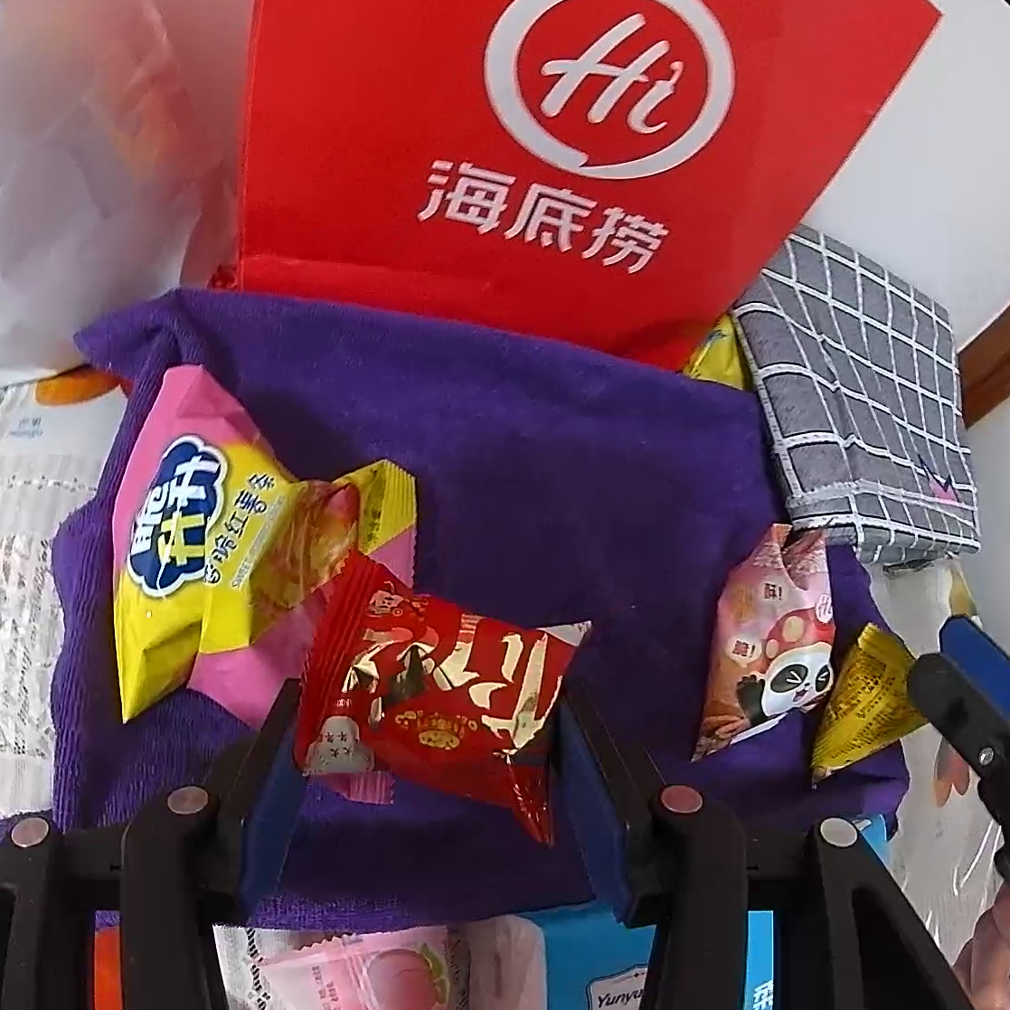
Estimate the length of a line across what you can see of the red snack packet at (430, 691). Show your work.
Actual span ≈ 5.0 cm
Opposite edges: (304, 661), (549, 719)
Span in the image = √((549 − 304)² + (719 − 661)²) = 252 px
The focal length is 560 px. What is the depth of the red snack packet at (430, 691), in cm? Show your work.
Depth = focal length × actual span ÷ span in the image = 560 × 5.0 ÷ 252 = 11.1 cm
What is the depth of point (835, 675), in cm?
18.3
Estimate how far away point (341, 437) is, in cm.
21.2
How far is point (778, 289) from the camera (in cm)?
26.0
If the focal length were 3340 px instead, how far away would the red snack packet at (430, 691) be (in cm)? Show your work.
Depth = focal length × actual span ÷ span in the image = 3340 × 5.0 ÷ 252 = 66.3 cm
